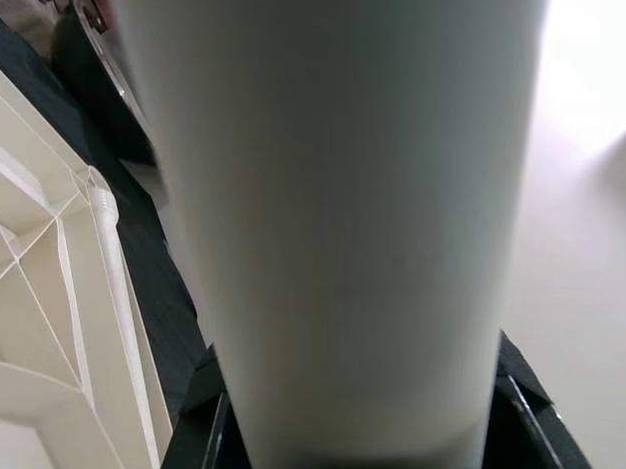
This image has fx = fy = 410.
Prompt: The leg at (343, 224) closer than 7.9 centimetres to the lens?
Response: yes

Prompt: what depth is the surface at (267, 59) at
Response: approx. 3.8 centimetres

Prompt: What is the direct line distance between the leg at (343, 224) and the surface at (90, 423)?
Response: approx. 28.5 centimetres

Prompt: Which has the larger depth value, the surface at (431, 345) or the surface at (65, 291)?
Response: the surface at (65, 291)

